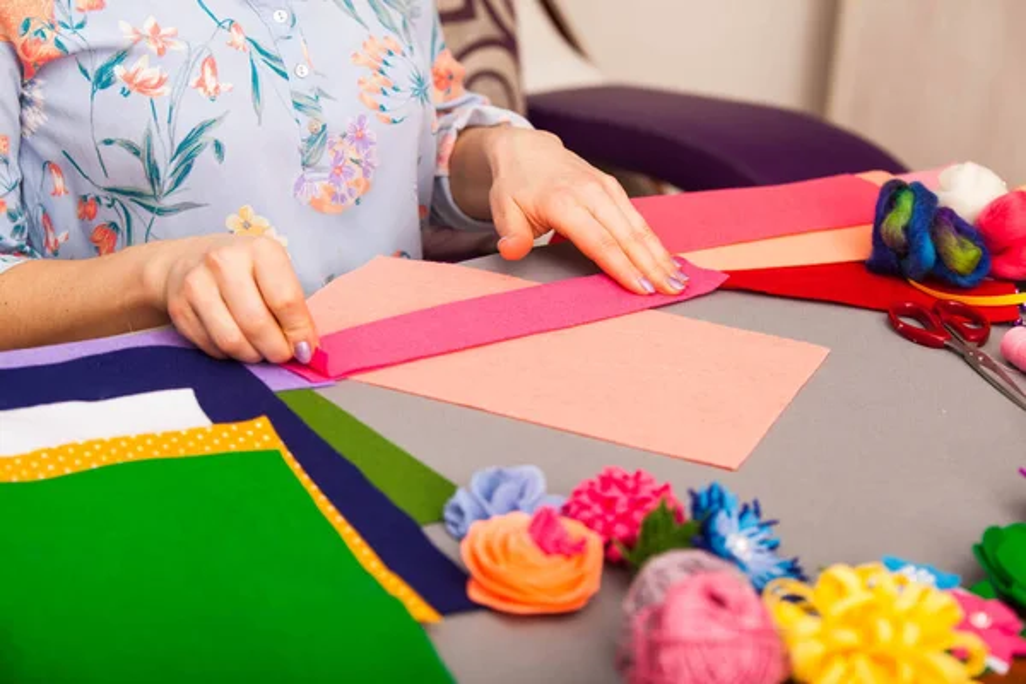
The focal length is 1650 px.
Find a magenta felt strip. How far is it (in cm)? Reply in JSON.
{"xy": [486, 322], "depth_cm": 96.7}
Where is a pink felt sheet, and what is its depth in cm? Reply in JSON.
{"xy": [587, 366], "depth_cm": 92.6}
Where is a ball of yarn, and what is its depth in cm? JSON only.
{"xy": [924, 238], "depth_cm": 100.8}
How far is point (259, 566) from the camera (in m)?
0.75
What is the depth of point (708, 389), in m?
0.91
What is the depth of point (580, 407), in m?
0.88
